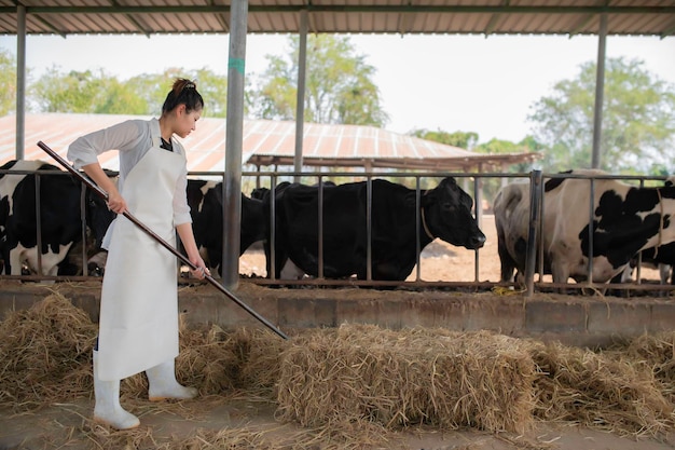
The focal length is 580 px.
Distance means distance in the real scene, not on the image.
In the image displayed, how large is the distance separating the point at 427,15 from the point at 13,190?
19.5 feet

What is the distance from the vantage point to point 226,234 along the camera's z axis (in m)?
4.87

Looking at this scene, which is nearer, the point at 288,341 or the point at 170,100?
the point at 170,100

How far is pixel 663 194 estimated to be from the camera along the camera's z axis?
572 centimetres

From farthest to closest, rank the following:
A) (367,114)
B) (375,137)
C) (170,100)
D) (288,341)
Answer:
(367,114) > (375,137) > (288,341) > (170,100)

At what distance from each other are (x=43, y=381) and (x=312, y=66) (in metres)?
41.4

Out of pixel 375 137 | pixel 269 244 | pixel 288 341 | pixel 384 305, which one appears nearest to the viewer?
pixel 288 341

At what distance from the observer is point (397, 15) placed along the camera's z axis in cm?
839

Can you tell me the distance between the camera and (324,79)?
42.9m

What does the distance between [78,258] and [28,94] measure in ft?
141

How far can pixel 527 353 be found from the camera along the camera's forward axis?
11.9ft

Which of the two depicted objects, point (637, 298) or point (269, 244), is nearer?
point (637, 298)

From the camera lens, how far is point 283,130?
59.6ft

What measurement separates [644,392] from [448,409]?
54.3 inches

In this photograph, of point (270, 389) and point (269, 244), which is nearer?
point (270, 389)

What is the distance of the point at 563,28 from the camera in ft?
28.8

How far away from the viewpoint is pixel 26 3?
27.2 feet

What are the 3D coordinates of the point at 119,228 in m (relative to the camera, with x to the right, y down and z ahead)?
(-1.22, 0.02, 3.23)

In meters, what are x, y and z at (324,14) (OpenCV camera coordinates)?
(-0.20, -3.06, 8.38)

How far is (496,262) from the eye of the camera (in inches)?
557

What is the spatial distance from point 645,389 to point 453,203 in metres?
2.56

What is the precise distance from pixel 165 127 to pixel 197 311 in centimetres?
188

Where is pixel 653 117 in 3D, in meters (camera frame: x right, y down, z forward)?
(23.83, -8.12, 43.31)
